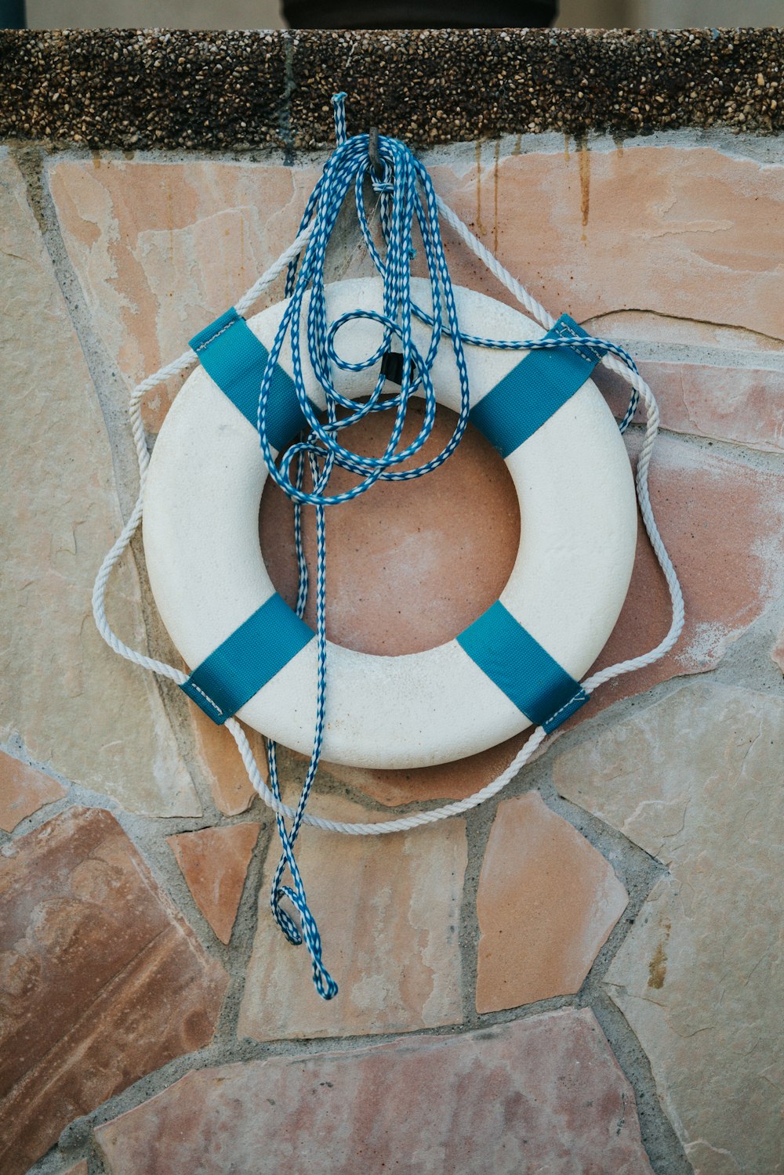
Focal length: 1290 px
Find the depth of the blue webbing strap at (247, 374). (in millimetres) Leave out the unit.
1840
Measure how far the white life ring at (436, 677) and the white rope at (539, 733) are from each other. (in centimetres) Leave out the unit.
18
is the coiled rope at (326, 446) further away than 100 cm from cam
yes
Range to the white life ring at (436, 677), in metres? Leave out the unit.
1.87
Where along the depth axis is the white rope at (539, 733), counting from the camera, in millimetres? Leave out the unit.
1913
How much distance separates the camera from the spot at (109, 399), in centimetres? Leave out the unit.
196
